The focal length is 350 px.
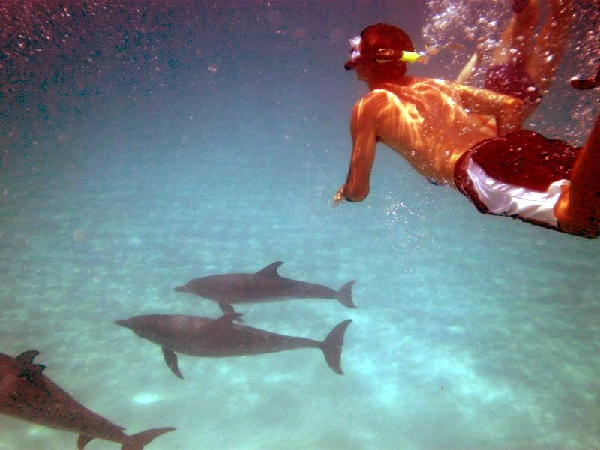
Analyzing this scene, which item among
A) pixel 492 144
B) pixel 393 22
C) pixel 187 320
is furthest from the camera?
pixel 393 22

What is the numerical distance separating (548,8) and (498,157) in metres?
2.70

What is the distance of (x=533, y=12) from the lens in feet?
13.1

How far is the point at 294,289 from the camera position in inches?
337

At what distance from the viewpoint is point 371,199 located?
20172 mm

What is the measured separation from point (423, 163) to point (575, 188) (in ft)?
4.91

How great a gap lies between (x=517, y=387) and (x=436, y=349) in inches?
67.3

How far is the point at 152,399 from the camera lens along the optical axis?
23.7 ft

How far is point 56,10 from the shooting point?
36.3m

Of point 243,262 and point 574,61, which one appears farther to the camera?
point 574,61

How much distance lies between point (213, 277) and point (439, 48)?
6817 millimetres

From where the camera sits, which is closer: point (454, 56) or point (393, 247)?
point (393, 247)

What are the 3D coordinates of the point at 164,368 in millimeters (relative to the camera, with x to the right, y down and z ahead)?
(-3089, 3277, 7965)

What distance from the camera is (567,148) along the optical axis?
2.17 m

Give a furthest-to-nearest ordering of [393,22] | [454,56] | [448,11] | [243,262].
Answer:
[454,56] > [393,22] > [448,11] > [243,262]

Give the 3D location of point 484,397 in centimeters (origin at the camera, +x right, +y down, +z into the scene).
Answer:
(376, 352, 710)

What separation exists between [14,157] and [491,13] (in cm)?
5066

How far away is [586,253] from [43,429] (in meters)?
16.7

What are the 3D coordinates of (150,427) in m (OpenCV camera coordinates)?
(-2.83, 3.82, 6.60)

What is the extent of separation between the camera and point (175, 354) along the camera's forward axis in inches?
276

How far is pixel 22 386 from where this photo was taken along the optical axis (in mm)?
5285

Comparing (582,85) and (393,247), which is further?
(393,247)

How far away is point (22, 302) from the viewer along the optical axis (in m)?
10.1
